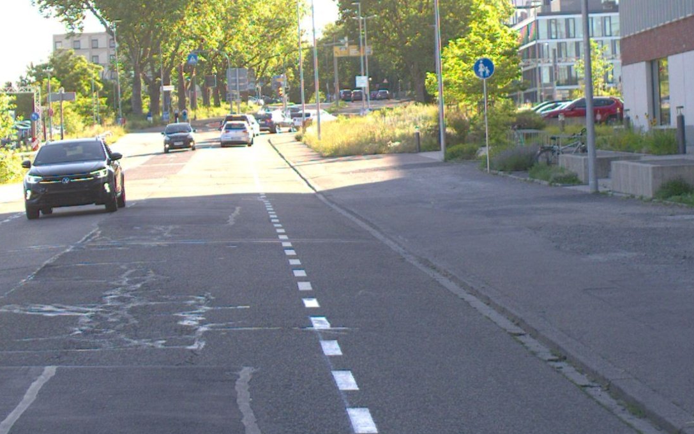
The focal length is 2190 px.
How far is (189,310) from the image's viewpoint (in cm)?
1829

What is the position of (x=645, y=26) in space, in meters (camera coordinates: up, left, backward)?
(6.40, -10.10, -74.14)

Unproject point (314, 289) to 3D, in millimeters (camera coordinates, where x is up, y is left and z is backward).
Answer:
(-663, 302, -20214)

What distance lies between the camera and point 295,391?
41.1 feet

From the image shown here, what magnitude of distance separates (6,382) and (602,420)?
356 centimetres

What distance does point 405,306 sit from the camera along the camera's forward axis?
18189mm

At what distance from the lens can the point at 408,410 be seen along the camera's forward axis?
11.7m

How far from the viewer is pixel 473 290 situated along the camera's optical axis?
19737 millimetres

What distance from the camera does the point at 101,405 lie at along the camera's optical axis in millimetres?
11639

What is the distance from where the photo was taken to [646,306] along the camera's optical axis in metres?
16.9

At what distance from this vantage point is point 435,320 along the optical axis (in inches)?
662

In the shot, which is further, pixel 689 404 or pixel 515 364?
pixel 515 364

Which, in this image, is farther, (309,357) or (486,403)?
(309,357)

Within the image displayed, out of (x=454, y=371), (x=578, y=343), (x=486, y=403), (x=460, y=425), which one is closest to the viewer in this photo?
(x=460, y=425)

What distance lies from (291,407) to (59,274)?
1174cm

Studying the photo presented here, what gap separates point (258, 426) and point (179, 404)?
95 centimetres

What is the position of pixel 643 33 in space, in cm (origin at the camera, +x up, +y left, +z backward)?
(626, -1015, -7524)

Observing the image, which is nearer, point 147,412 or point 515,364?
point 147,412

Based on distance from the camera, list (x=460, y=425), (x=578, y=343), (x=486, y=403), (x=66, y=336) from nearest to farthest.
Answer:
(x=460, y=425), (x=486, y=403), (x=578, y=343), (x=66, y=336)

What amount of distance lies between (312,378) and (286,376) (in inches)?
11.5

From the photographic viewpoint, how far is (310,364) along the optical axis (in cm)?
1385

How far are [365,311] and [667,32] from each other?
173 ft

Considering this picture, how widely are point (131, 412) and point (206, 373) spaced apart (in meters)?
1.93
